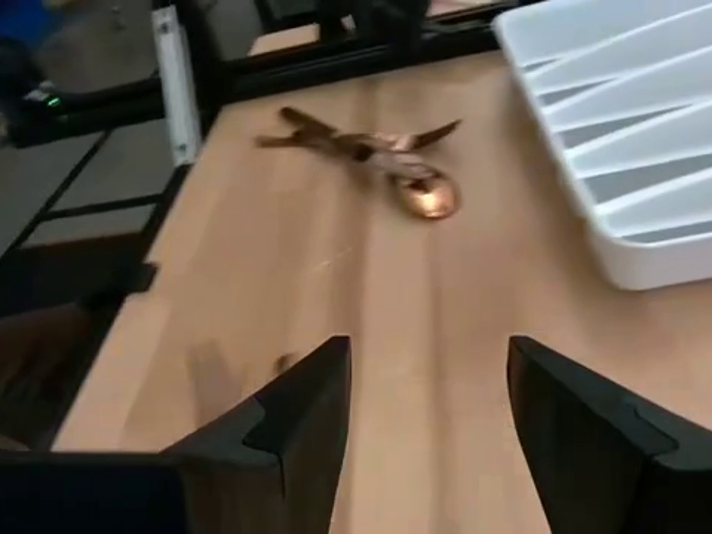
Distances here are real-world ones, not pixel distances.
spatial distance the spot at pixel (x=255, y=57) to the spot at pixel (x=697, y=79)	17.7 inches
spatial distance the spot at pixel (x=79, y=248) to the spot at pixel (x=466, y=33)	83.9 inches
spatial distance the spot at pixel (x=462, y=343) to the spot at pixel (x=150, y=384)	7.5 inches
